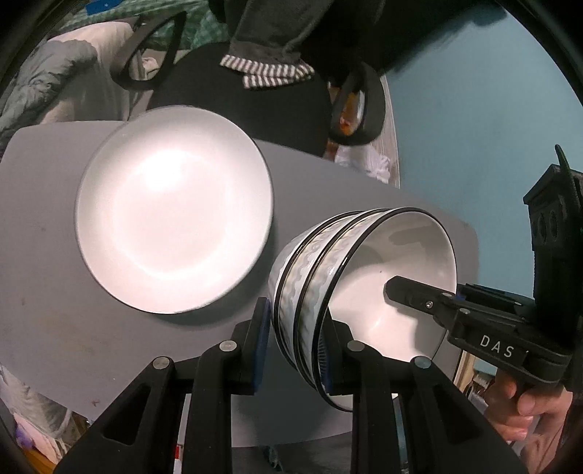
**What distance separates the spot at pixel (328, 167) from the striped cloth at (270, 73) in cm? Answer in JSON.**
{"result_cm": 41.9}

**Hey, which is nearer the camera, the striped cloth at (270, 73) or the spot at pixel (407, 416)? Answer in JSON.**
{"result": "spot at pixel (407, 416)"}

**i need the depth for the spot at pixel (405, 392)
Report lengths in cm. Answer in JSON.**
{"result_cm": 6.2}

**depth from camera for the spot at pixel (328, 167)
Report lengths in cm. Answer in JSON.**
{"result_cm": 25.5}

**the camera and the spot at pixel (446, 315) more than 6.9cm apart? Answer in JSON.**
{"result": true}

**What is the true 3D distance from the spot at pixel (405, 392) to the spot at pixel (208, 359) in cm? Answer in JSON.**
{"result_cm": 7.3}

